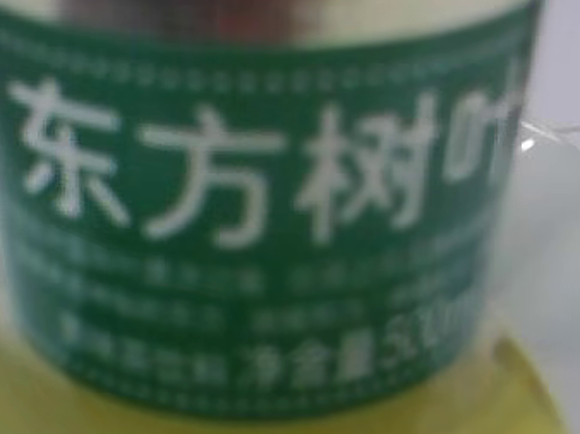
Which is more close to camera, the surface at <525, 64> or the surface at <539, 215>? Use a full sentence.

Out of the surface at <525, 64> and the surface at <539, 215>, closest to the camera is the surface at <539, 215>.

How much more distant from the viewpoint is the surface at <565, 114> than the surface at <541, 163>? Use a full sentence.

In this image, the surface at <565, 114> is behind the surface at <541, 163> by roughly 13.1 centimeters.

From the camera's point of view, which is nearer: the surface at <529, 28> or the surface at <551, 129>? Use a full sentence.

Comparing the surface at <529, 28> and the surface at <551, 129>, the smaller distance from the camera belongs to the surface at <551, 129>.

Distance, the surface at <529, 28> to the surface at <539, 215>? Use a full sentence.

Measured point to point, the surface at <529, 28> and the surface at <539, 215> are 27.1 centimeters apart.

